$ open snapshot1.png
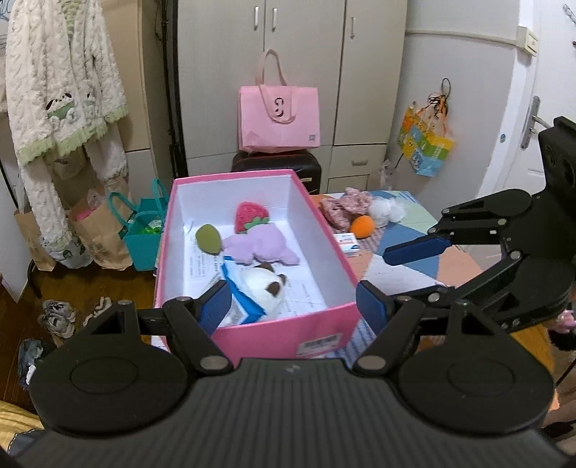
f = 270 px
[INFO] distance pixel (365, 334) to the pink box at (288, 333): 14.3 cm
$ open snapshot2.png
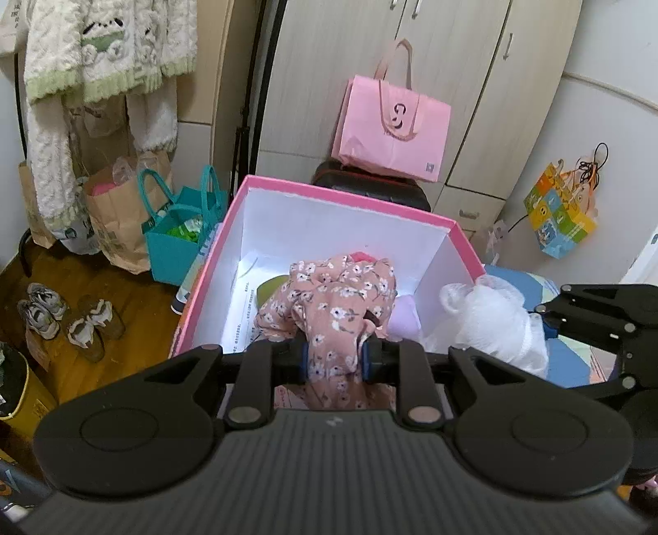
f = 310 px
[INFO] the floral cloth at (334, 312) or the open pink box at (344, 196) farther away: the open pink box
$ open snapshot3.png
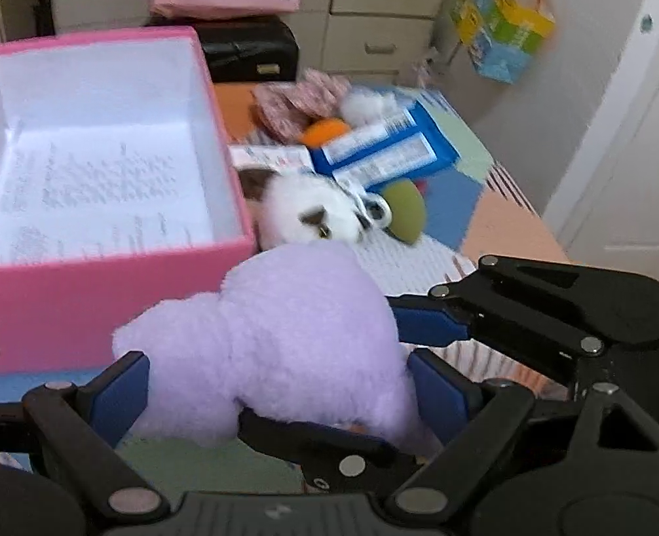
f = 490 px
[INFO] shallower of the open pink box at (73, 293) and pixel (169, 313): pixel (169, 313)
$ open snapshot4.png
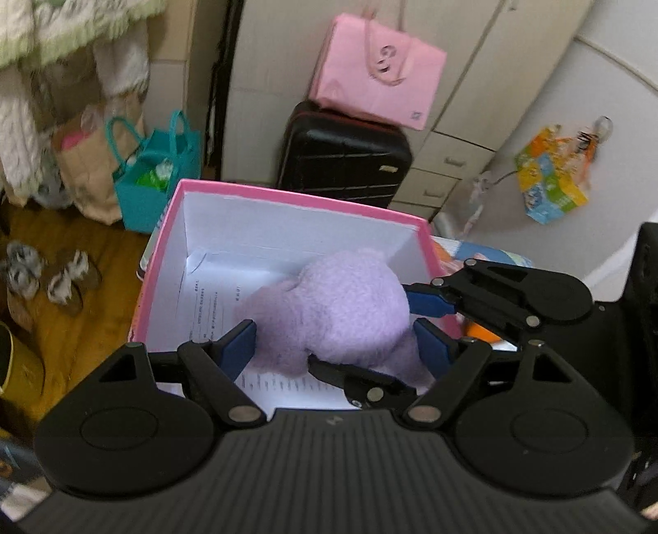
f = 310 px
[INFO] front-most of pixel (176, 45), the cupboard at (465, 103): pixel (176, 45)
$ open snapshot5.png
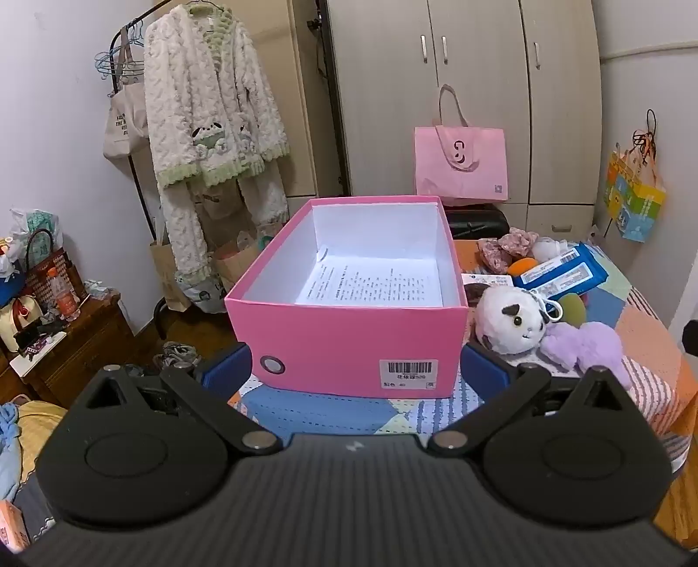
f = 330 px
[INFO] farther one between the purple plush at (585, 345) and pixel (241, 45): pixel (241, 45)
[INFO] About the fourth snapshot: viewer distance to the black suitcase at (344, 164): 80.3 cm
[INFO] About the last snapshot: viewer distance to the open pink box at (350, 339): 25.9 cm
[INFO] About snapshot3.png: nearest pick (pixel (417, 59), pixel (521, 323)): pixel (521, 323)
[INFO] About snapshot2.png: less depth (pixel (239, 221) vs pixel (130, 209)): pixel (239, 221)
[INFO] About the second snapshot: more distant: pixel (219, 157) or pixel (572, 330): pixel (219, 157)
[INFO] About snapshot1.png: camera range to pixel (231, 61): 90.0 cm
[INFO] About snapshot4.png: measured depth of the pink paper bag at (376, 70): 68.9 cm
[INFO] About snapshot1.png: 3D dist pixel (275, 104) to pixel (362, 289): 98.4 cm
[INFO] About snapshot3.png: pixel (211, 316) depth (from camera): 14.7 cm
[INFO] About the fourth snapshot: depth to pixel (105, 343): 73.8 cm
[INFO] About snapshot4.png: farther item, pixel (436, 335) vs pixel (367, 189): pixel (367, 189)
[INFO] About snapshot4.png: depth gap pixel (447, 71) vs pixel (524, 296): 65.7 cm
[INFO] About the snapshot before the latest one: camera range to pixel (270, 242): 26.3 cm
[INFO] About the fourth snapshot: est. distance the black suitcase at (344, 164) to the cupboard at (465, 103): 52.5 cm
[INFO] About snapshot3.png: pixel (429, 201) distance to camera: 47.1 cm
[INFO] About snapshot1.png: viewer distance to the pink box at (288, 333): 24.0 cm
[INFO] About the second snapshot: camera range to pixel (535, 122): 92.7 cm
